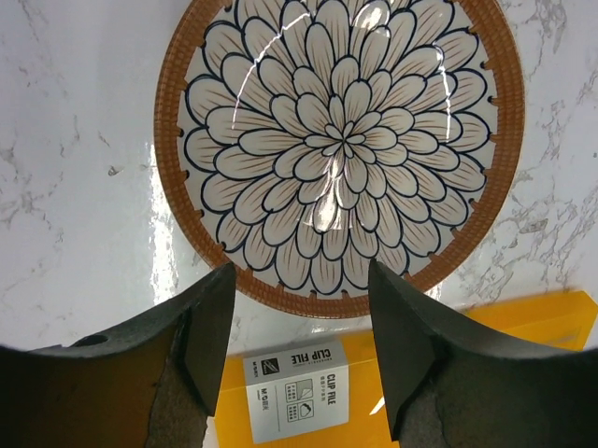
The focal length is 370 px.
> Compare the point at column 256, row 317 with the point at column 40, row 266: which one is closer to the camera? Format: JSON
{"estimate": "point at column 40, row 266"}
> what is distance of the point at column 267, row 339 to the camera
(Unit: centimeters) Format: JSON
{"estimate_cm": 25.4}
> Where along the depth axis is the point at column 423, row 413, counting from the camera? (Unit: centimeters) Format: JSON
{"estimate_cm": 8.0}
> What is the distance between the point at column 40, row 266 and the point at column 256, row 317, measured point to point? (Unit: centimeters) Format: JSON
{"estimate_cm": 13.0}
> Is distance camera to the point at column 471, row 124 smaller than 9 cm? Format: JSON
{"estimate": false}
> Depth order question: does the point at column 419, row 16 come after the point at column 174, row 320 going away from the camera? Format: JSON
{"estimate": true}
